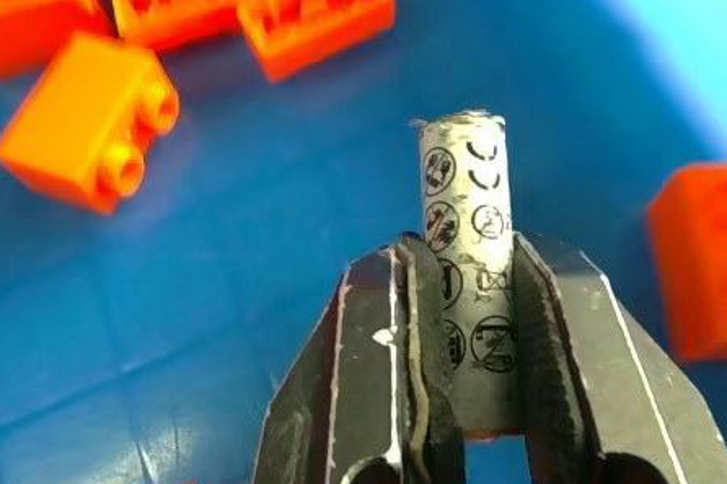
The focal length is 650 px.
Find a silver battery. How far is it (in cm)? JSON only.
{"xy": [468, 220], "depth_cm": 9.1}
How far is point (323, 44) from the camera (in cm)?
14.8
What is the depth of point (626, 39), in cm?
14.8
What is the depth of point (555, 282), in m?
0.077
